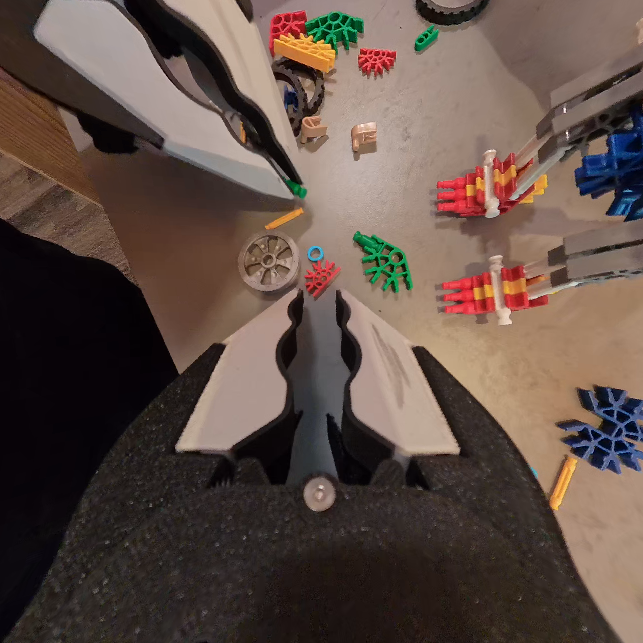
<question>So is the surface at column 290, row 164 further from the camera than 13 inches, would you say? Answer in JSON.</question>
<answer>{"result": false}</answer>
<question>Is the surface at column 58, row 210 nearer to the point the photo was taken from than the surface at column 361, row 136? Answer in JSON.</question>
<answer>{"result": false}</answer>
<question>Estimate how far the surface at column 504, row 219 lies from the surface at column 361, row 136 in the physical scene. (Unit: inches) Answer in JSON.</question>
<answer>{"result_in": 3.8}</answer>
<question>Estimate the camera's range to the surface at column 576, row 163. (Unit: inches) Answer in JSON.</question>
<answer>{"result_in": 5.7}</answer>
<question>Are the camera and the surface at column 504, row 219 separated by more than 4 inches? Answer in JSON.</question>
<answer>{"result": true}</answer>
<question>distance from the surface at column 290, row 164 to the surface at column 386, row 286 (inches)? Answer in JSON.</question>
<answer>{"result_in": 3.2}</answer>
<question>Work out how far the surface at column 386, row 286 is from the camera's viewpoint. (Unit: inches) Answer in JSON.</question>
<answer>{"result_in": 5.8}</answer>
